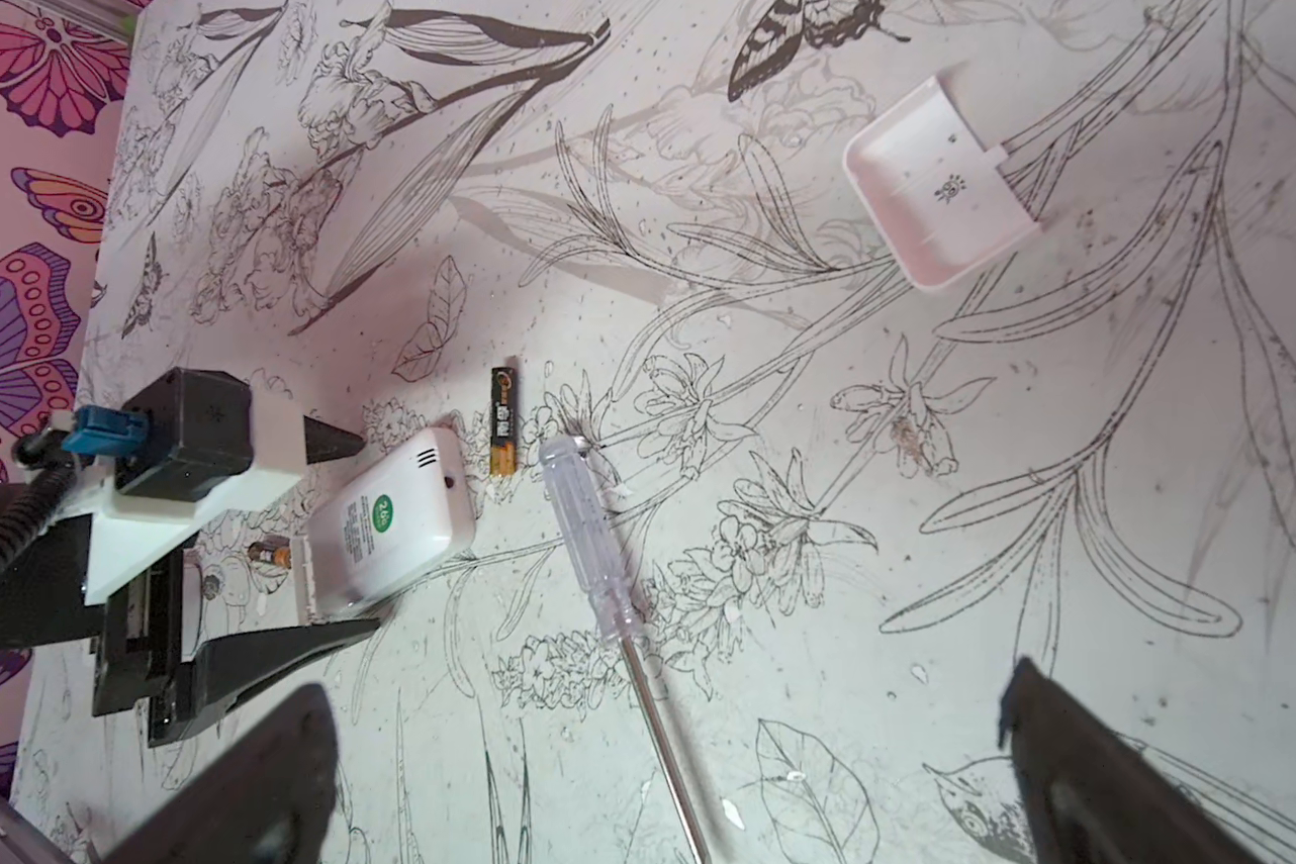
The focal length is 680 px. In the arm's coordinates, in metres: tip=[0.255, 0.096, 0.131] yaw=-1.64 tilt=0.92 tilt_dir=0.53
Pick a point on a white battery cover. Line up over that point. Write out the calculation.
White battery cover: at (938, 180)
Going straight down, the gripper lands at: (923, 616)
Gap right in the image ≈ 0.017 m
Gap up in the image ≈ 0.118 m
Image right, in the arm's axes = (cos(yaw), sin(yaw)) = (cos(-1.64), sin(-1.64)) = (-0.069, -0.998)
Image up, in the arm's axes = (-sin(yaw), cos(yaw)) = (0.998, -0.069)
Move = gap right × image right + gap up × image up = 0.017 × (-0.069, -0.998) + 0.118 × (0.998, -0.069) = (0.117, -0.025) m
Goal = tip + move = (0.255, 0.096) + (0.117, -0.025) = (0.372, 0.071) m
Distance to move = √(0.117² + (-0.025)²) = 0.120 m
Lined up before the move (within 0.02 m)? 0.120 ≥ 0.02, so no
